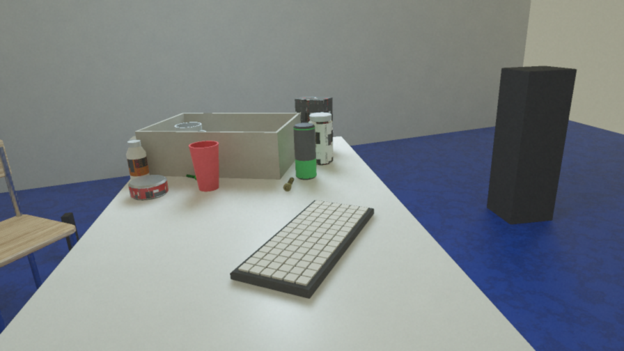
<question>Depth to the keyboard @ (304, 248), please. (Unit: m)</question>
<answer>The picture puts the keyboard @ (304, 248) at a depth of 0.667 metres.</answer>
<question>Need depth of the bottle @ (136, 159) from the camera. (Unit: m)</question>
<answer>The distance from the camera to the bottle @ (136, 159) is 1.049 metres.</answer>
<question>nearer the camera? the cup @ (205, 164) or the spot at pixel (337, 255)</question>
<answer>Of the cup @ (205, 164) and the spot at pixel (337, 255), the lower depth value goes to the spot at pixel (337, 255).</answer>
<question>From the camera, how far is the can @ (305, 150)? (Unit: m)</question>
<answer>In this image, the depth of the can @ (305, 150) is roughly 1.006 metres.</answer>
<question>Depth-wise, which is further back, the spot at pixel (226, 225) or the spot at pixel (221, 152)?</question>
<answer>Of the spot at pixel (226, 225) and the spot at pixel (221, 152), the camera is farther from the spot at pixel (221, 152).</answer>
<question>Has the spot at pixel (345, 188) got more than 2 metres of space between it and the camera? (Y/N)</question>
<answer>N.</answer>
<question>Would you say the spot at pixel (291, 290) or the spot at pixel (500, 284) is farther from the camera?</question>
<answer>When the spot at pixel (291, 290) and the spot at pixel (500, 284) are compared by camera distance, the farther is the spot at pixel (500, 284).</answer>
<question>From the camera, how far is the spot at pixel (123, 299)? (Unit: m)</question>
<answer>Seen from the camera, the spot at pixel (123, 299) lies at a depth of 0.584 metres.</answer>
